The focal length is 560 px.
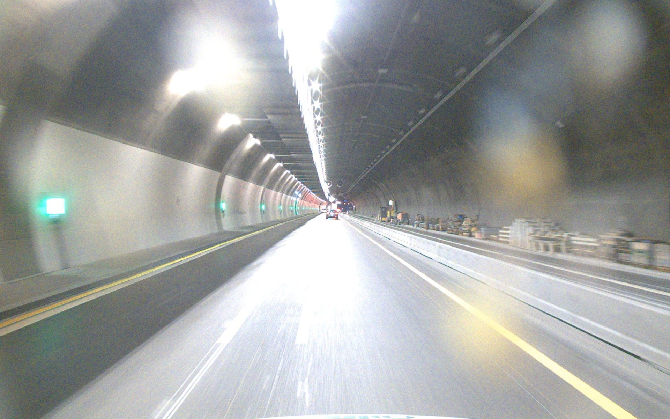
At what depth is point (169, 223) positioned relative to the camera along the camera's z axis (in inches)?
824

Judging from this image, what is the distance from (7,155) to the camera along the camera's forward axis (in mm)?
10215

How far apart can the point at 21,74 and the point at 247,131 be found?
18768 millimetres

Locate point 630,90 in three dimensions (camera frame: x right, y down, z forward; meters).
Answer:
(8.93, -3.40, 17.36)

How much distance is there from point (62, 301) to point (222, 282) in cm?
328

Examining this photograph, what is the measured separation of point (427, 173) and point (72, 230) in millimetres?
42704

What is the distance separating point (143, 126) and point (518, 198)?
886 inches

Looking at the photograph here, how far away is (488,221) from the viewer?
38.1 meters

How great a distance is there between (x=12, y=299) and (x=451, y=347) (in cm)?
655

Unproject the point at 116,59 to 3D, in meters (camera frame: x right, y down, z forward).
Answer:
(-5.00, -3.10, 12.54)

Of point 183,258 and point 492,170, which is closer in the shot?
point 183,258

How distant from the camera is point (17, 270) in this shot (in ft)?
34.1

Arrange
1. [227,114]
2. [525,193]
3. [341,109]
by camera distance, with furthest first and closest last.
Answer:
[341,109], [525,193], [227,114]

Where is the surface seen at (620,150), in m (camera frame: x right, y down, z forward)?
(10.00, -1.89, 20.14)

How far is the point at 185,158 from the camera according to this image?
72.2 ft

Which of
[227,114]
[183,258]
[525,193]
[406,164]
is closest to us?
[183,258]

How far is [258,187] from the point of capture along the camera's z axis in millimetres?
45858

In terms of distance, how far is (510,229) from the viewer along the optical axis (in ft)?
94.9

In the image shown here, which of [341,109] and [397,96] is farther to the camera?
[341,109]

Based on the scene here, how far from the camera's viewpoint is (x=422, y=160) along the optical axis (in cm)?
5118

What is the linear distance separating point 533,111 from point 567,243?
558 cm

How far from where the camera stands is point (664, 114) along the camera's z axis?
1673 centimetres

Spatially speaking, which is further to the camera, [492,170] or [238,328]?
[492,170]
